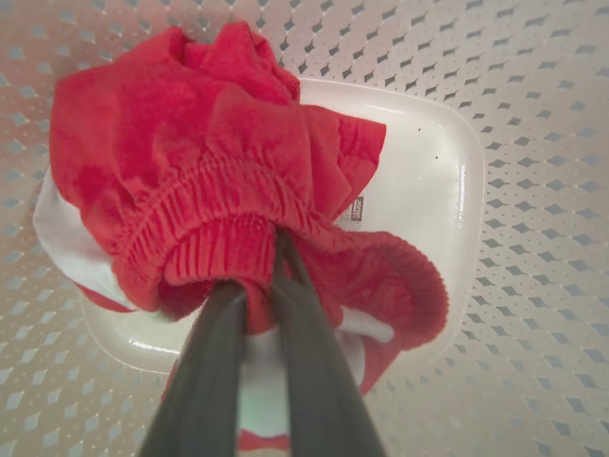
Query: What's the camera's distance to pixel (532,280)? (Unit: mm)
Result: 189 mm
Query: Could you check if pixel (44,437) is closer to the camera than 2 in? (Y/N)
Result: N
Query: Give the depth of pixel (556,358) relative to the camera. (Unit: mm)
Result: 171 mm
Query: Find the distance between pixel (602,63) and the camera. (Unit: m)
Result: 0.123 m
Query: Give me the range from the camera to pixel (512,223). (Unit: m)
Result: 0.201 m
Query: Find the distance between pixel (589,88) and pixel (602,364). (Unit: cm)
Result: 12.3 cm
